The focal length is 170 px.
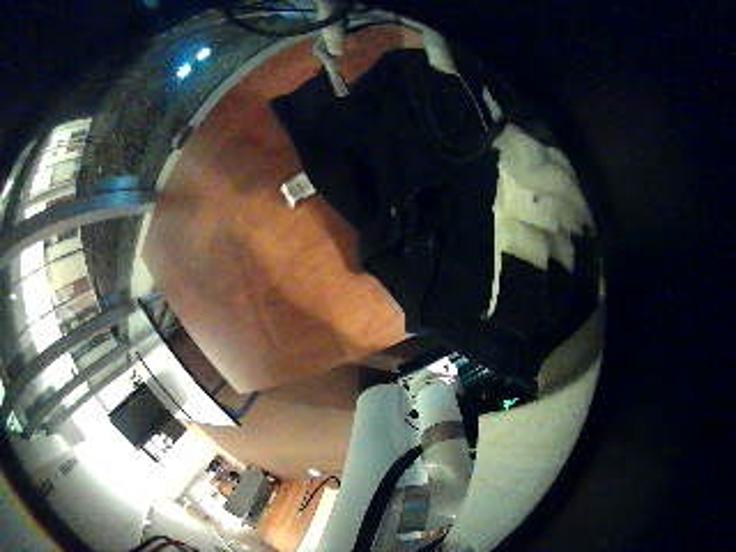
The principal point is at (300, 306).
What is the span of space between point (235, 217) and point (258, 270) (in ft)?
0.363

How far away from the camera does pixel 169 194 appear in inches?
12.59

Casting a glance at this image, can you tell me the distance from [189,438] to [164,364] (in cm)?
579.6

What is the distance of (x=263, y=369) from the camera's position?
1.409ft

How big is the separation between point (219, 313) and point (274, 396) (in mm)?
1702

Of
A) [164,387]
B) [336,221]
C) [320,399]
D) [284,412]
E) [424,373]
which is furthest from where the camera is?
[284,412]

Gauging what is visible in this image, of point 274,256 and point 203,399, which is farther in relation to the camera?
point 203,399

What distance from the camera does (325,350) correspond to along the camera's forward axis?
33.8 centimetres

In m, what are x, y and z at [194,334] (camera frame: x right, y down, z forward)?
(-0.334, 0.091, 0.491)

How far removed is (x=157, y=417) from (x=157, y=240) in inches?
206.11

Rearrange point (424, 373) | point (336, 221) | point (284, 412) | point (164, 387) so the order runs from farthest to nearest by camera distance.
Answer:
point (284, 412)
point (164, 387)
point (424, 373)
point (336, 221)

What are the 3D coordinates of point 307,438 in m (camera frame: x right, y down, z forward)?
(0.101, 1.821, 2.006)

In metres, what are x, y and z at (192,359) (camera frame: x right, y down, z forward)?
(-1.541, 0.772, 2.158)

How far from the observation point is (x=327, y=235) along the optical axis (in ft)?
0.823

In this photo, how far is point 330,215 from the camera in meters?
0.238

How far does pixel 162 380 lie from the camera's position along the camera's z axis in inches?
37.88

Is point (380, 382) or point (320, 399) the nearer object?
point (380, 382)

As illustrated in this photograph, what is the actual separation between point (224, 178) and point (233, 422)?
0.954 m

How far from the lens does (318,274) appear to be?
0.922 feet

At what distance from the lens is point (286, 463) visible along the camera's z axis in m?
2.813

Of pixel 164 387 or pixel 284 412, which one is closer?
pixel 164 387

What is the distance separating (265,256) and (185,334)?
2.282 m

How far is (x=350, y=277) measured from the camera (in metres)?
0.264
